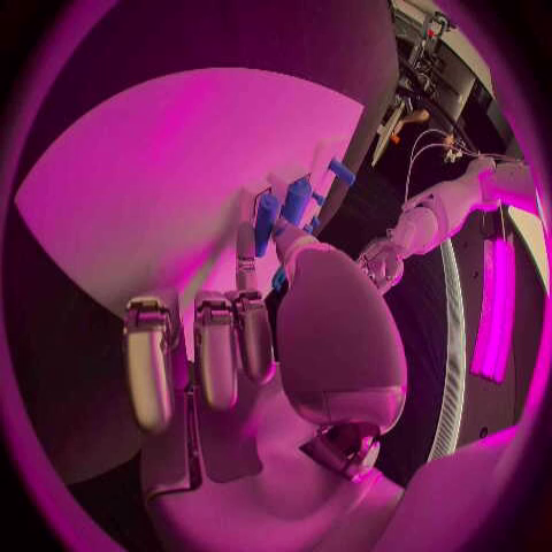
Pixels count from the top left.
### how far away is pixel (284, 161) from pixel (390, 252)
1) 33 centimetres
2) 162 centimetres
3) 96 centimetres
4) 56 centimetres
1)

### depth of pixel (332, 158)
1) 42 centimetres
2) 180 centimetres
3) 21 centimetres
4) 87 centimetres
3)

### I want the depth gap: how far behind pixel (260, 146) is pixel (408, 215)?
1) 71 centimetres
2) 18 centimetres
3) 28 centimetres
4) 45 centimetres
2)

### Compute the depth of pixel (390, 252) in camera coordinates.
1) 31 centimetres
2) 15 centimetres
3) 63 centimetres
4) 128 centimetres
1)

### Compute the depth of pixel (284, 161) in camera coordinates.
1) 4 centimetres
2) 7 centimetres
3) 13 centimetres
3)

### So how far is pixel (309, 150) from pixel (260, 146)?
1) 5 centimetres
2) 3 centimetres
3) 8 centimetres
3)

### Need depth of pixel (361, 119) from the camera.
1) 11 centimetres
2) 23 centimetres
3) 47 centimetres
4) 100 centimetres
2)

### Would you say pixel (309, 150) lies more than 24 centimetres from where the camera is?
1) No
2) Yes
1)

